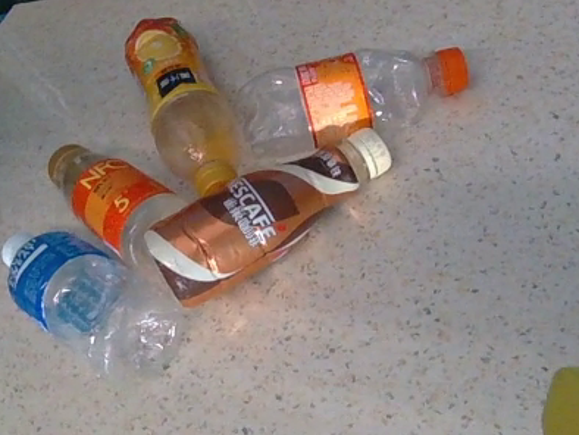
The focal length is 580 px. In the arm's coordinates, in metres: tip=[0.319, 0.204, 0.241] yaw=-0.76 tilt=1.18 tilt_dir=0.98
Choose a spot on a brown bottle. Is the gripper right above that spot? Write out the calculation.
Brown bottle: pixel (247, 218)
Going straight down, the gripper lands: below the picture
Gap right in the picture ~ -0.073 m
Gap up in the picture ~ 0.170 m
Picture right, in the arm's axes = (cos(yaw), sin(yaw)) = (cos(-0.76), sin(-0.76)) = (0.725, -0.689)
Picture up, in the arm's axes = (-sin(yaw), cos(yaw)) = (0.689, 0.725)
Move = gap right * picture right + gap up * picture up = -0.073 * (0.725, -0.689) + 0.170 * (0.689, 0.725) = (0.064, 0.174) m
New position = tip + move = (0.319, 0.204) + (0.064, 0.174) = (0.383, 0.378) m
Length of the move = sqrt(0.064**2 + 0.174**2) = 0.185 m
Lined up (within 0.02 m)? 0.185 >= 0.02, so no
